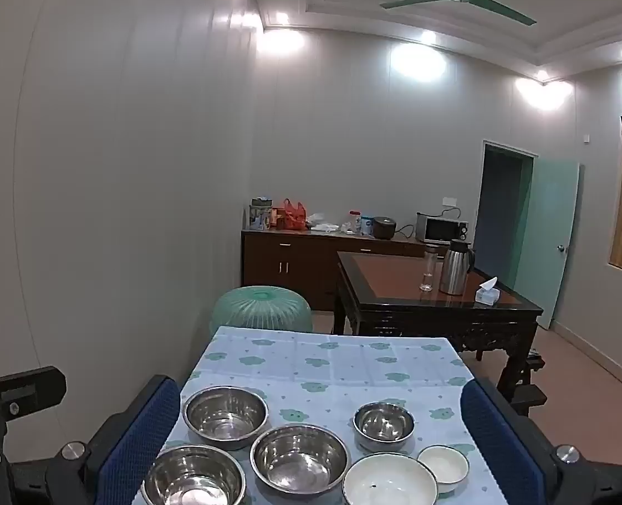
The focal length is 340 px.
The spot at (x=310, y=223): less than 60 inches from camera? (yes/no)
No.

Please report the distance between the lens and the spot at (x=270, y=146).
I'd say 343.8 centimetres.

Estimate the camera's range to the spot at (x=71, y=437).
It's 57.7 centimetres away.

